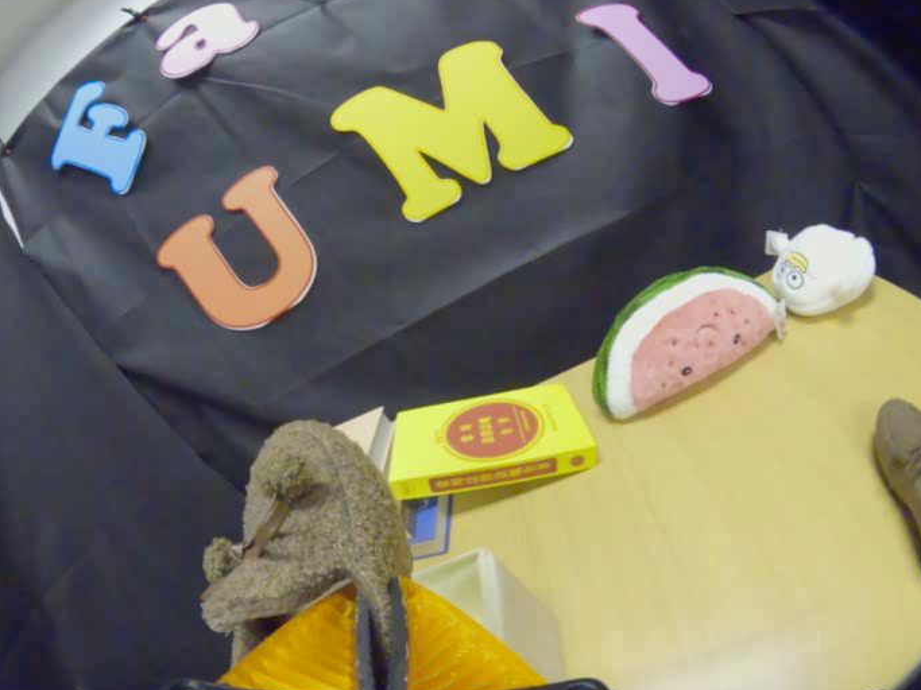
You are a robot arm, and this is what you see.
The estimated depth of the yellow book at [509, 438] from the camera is 561mm.
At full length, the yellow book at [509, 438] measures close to 270mm.
